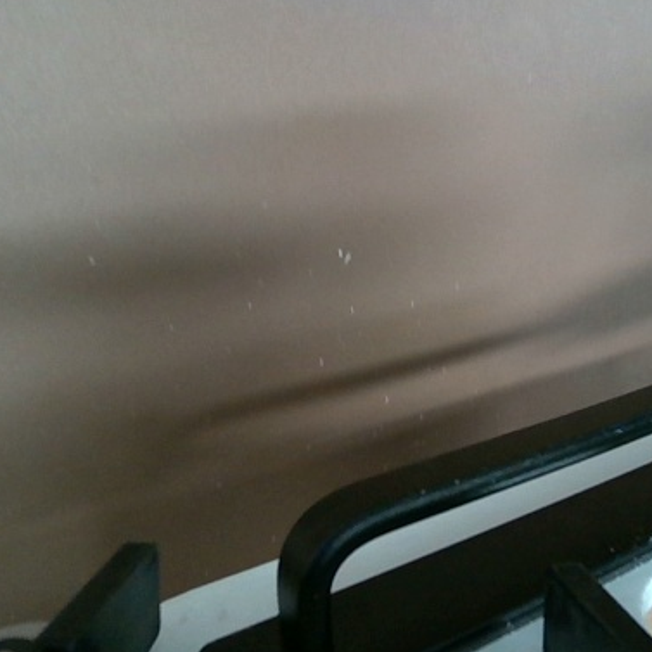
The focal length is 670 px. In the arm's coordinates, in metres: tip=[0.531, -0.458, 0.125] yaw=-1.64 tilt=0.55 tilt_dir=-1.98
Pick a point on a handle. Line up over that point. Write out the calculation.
Handle: at (357, 514)
Where the gripper would land: (357, 560)
Gap right in the image ≈ -0.007 m
Gap up in the image ≈ 0.023 m
Image right, in the arm's axes = (cos(yaw), sin(yaw)) = (cos(-1.64), sin(-1.64)) = (-0.069, -0.998)
Image up, in the arm's axes = (-sin(yaw), cos(yaw)) = (0.998, -0.069)
Move = gap right × image right + gap up × image up = -0.007 × (-0.069, -0.998) + 0.023 × (0.998, -0.069) = (0.023, 0.005) m
New position = tip + move = (0.531, -0.458) + (0.023, 0.005) = (0.554, -0.453) m
Length of the move = √(0.023² + 0.005²) = 0.024 m
Lined up before the move (within 0.02 m)? 0.024 ≥ 0.02, so no
